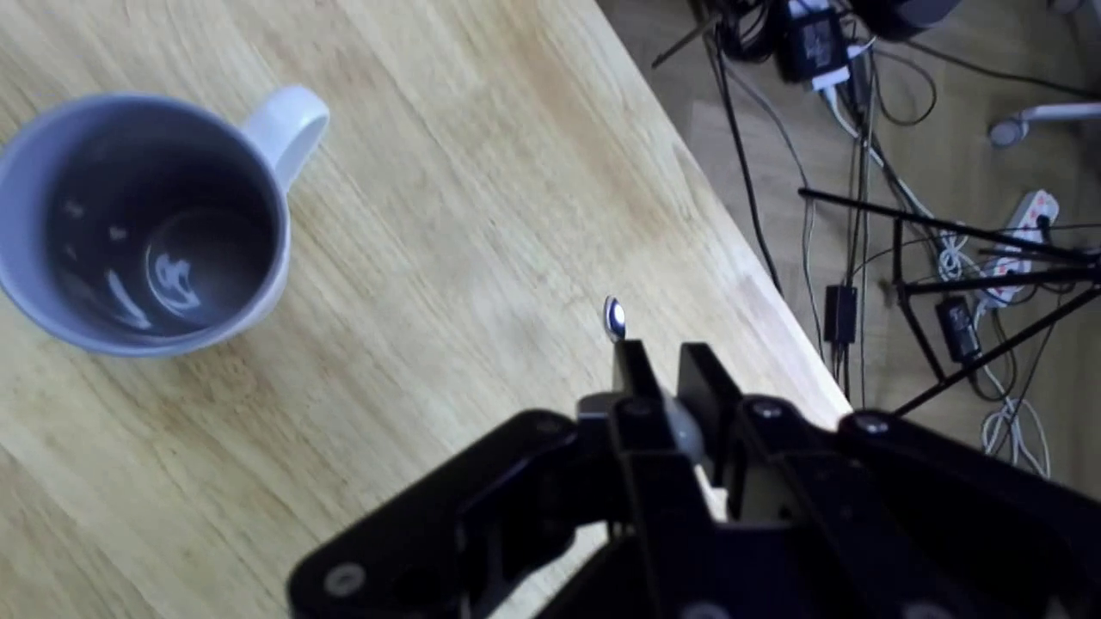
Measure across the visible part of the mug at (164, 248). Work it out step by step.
Real span ≈ 8.3 cm
Endpoints: (159, 96), (168, 354)
Span in pixels = √((168 - 159)² + (354 - 96)²) = 258 px
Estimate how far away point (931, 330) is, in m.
1.415
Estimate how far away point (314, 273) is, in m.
0.337
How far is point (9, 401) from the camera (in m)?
0.291
